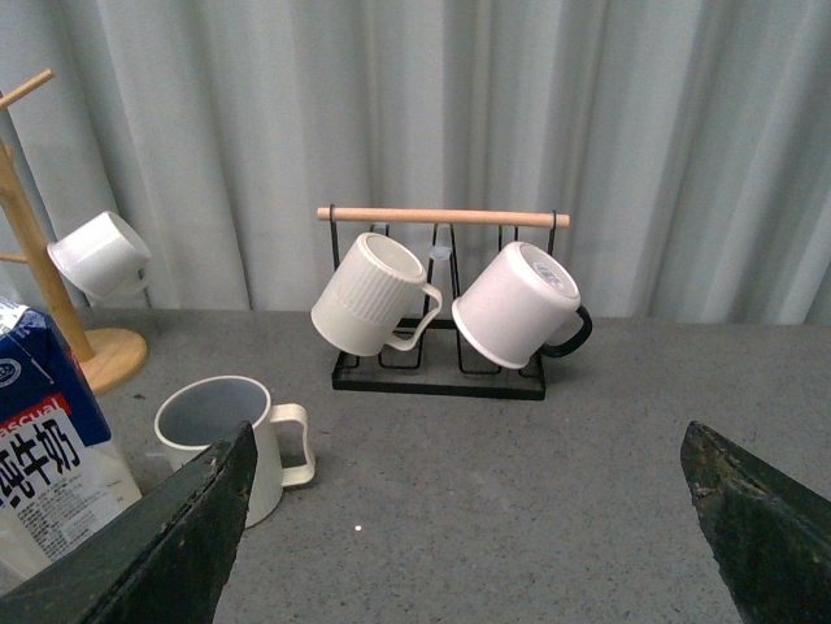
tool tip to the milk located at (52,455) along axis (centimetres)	15.0
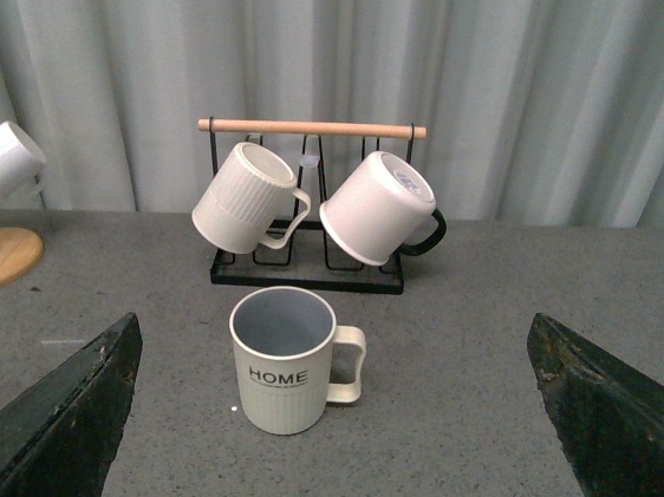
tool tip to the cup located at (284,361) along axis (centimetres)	16.5
